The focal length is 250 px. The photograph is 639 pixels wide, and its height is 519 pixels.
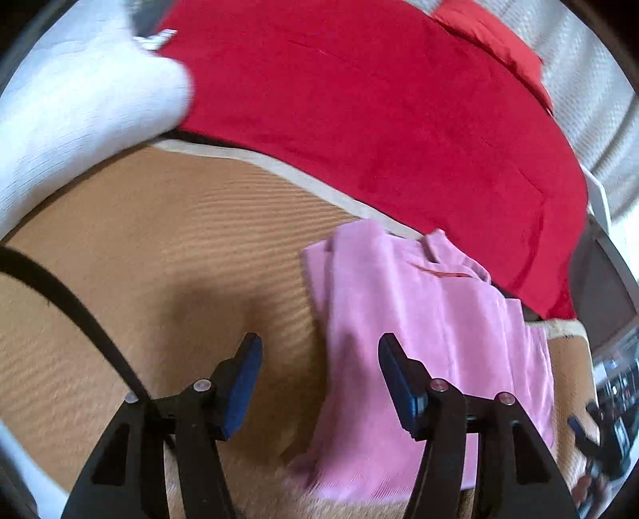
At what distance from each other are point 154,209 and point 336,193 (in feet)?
0.880

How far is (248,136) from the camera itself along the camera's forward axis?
0.346m

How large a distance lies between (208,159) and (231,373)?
1.039 feet

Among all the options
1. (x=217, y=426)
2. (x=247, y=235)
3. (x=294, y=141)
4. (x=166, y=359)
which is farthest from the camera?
(x=294, y=141)

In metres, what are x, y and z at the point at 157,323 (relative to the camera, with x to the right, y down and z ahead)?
(-0.126, 0.042, 0.158)

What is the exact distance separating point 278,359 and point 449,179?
387 mm

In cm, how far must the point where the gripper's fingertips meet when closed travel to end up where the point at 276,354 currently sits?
7.4

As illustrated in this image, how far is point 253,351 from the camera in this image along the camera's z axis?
105 mm

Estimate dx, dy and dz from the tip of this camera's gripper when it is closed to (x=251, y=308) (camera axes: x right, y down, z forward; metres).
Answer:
(-0.058, -0.003, 0.071)

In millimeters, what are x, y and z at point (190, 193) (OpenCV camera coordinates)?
(-151, -90, 249)

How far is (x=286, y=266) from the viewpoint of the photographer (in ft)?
0.800

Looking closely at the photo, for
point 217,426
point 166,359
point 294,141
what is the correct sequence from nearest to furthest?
point 217,426
point 166,359
point 294,141

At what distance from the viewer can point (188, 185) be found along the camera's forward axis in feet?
0.838

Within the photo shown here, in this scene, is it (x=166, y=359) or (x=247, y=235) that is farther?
(x=247, y=235)

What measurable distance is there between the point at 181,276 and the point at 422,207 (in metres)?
0.380

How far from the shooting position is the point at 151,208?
0.214 metres

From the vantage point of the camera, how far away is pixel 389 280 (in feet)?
0.624

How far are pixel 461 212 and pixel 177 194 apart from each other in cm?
44.7

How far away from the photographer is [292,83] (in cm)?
28.7

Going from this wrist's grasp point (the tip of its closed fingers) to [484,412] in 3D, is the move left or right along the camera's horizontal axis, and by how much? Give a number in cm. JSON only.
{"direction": "right", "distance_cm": 5.9}

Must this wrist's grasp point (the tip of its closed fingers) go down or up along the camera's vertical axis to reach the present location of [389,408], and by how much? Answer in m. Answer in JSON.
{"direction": "down", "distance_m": 0.049}

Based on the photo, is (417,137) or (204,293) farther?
(417,137)

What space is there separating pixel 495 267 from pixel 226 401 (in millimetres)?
536

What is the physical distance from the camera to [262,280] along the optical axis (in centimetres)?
22.2

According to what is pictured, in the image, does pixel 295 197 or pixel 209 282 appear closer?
pixel 209 282

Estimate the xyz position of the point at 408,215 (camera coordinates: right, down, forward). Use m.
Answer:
(0.155, -0.096, 0.404)

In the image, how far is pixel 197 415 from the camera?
0.060m
